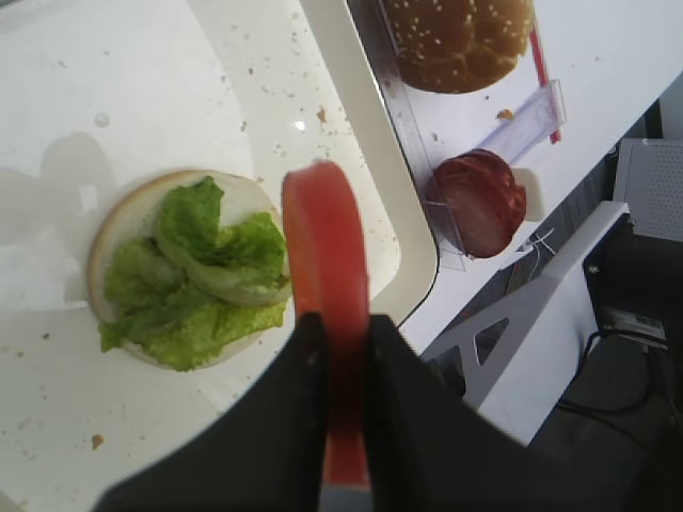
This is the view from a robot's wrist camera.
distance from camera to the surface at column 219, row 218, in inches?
8.9 inches
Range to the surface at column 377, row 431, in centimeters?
9.2 centimeters
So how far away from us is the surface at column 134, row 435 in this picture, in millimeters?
247 millimeters
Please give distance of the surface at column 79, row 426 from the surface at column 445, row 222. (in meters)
0.221 meters
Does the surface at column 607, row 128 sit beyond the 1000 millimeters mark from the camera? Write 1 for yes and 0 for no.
0
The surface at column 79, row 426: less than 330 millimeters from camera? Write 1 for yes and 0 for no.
1
